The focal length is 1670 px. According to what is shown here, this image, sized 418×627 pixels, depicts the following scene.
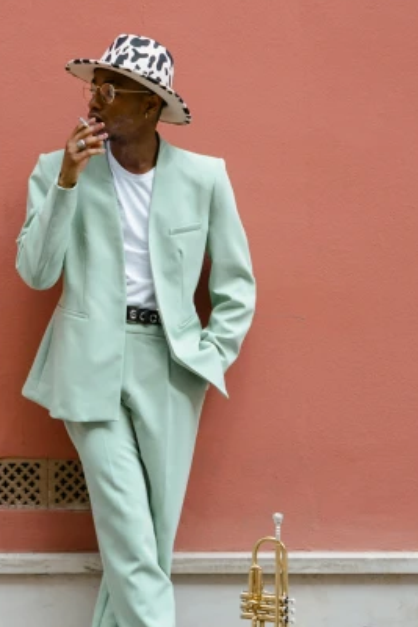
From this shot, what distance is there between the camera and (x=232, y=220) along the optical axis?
206 inches

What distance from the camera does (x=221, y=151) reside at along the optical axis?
17.7ft

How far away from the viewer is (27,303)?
5446mm

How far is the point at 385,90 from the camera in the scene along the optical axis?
5379 millimetres

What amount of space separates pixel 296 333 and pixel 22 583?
1.21m

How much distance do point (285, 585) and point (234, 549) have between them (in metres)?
0.37

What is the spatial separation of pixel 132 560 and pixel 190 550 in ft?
1.45

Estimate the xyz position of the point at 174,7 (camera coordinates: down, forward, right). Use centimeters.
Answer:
(-98, 533, -11)

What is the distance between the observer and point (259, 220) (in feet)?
17.8

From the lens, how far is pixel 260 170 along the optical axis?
540cm

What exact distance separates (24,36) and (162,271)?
2.97ft

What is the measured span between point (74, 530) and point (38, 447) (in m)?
0.30

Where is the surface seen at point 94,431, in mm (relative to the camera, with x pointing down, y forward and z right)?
(362, 5130, -351)

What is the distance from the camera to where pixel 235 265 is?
17.2ft

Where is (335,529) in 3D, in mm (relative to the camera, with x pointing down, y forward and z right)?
(705, 5520, 415)

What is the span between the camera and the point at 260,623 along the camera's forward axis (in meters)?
5.20

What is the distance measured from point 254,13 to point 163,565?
1780mm

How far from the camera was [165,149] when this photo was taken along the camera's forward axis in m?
5.20
